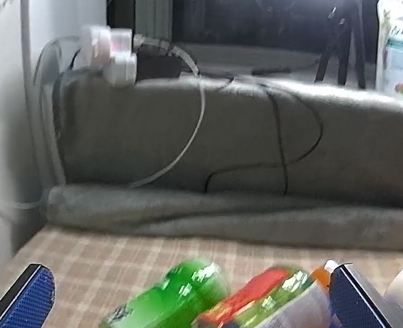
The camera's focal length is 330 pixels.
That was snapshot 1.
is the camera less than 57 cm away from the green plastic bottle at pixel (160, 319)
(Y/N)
Y
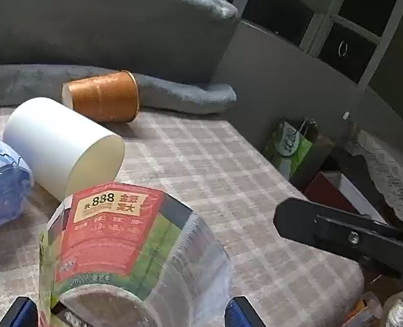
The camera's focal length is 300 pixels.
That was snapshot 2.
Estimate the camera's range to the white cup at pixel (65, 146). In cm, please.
20.5 cm
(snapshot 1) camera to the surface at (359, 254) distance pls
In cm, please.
40.2 cm
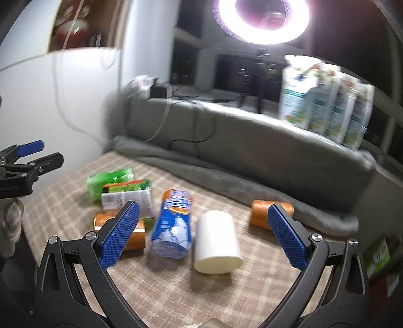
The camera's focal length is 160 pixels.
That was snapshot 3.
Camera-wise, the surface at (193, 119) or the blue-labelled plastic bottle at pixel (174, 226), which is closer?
the blue-labelled plastic bottle at pixel (174, 226)
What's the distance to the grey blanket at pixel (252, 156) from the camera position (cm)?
36.2 cm
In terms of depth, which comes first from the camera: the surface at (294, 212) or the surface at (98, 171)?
the surface at (294, 212)
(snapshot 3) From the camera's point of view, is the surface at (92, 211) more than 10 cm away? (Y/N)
Y
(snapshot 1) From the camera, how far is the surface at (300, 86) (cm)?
42.4 cm
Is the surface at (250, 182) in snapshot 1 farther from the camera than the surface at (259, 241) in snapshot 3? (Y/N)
Y
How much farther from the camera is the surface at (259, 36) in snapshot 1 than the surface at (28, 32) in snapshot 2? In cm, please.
79.0 cm
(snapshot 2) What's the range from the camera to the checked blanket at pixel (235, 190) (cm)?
37.4 cm
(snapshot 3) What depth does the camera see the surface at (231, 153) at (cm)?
38.5 cm
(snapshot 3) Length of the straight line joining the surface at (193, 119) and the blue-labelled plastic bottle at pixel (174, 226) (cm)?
27.8 cm
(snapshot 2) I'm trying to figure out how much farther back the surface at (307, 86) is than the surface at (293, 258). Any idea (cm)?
46.1 cm
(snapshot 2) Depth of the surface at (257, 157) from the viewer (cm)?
47.7 cm
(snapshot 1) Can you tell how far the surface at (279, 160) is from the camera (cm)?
42.8 cm
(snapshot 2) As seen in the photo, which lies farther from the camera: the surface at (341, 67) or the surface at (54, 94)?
the surface at (341, 67)
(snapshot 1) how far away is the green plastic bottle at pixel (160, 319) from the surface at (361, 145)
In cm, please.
33.2 cm
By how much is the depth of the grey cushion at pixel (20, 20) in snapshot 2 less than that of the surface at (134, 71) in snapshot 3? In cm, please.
21.5 cm
